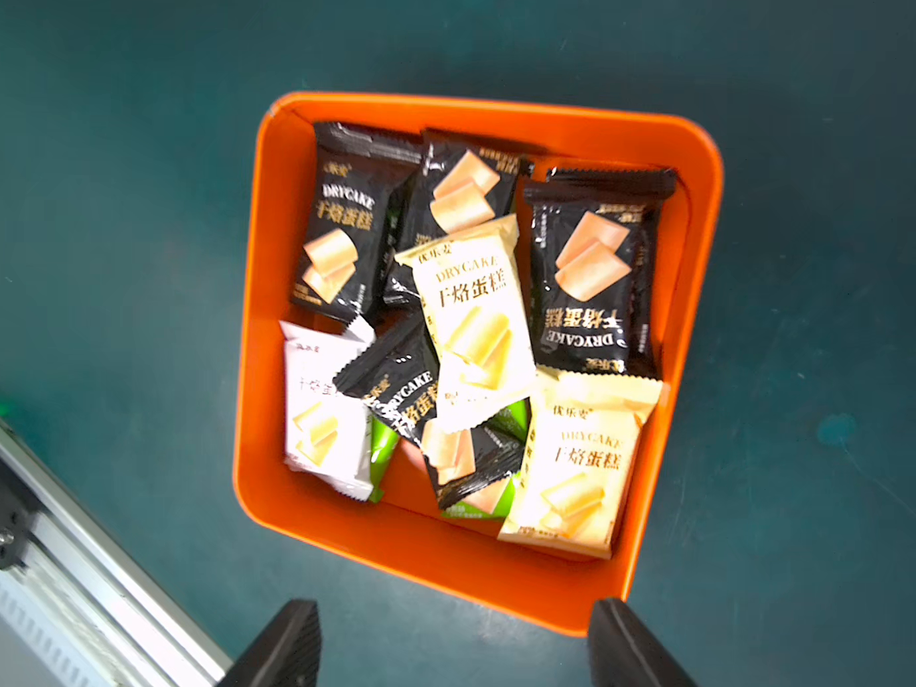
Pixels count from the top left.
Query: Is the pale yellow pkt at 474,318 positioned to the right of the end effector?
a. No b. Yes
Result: b
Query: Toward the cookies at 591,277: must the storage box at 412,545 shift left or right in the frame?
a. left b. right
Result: b
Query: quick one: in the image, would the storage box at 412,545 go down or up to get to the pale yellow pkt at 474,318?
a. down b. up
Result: b
